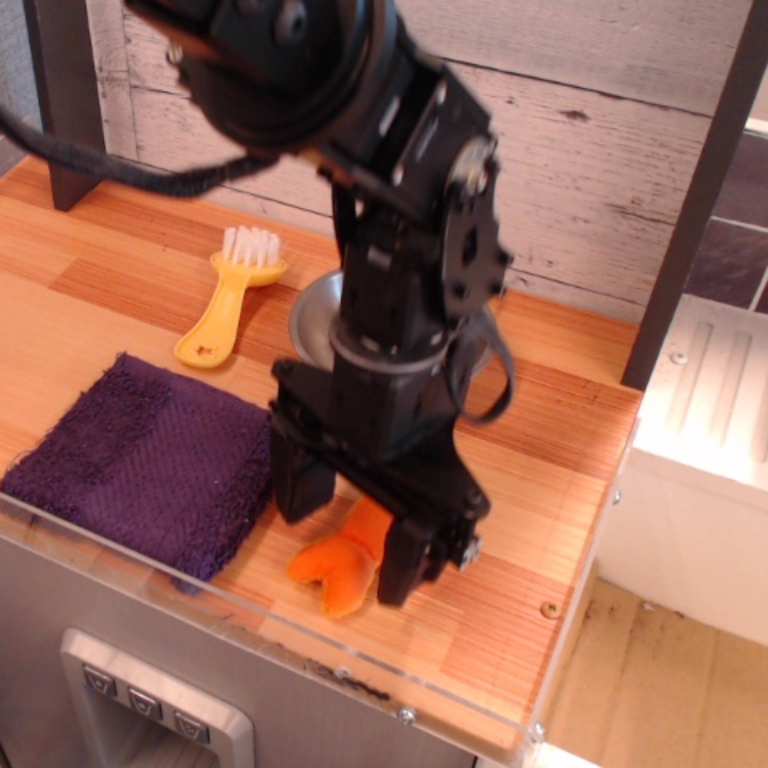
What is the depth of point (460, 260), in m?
0.29
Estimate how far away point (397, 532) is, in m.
0.34
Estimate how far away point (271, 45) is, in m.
0.19
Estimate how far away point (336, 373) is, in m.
0.34
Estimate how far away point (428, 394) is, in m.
0.34
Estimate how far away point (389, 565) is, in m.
0.35
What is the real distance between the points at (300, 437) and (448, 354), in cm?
7.2
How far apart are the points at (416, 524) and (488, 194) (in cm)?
11.8
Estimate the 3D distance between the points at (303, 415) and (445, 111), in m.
0.15
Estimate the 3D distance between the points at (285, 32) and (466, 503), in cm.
18.5
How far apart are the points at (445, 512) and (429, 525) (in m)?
0.007
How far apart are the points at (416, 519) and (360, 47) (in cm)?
18.4
